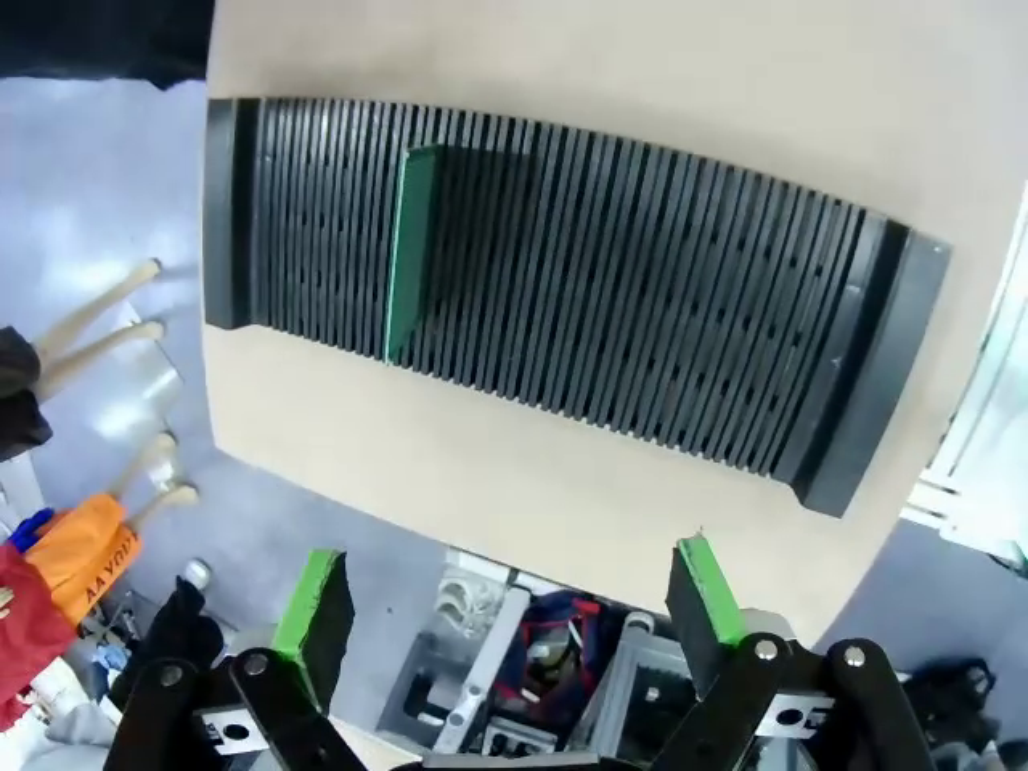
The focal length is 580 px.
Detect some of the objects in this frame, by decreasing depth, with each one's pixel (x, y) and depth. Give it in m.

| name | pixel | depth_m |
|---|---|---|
| wooden chair leg | [185, 493] | 1.980 |
| wooden chair leg | [163, 447] | 1.937 |
| orange bag | [81, 553] | 1.435 |
| wooden chair leg | [60, 373] | 1.406 |
| black bag | [948, 701] | 1.223 |
| black slotted rack | [742, 318] | 0.314 |

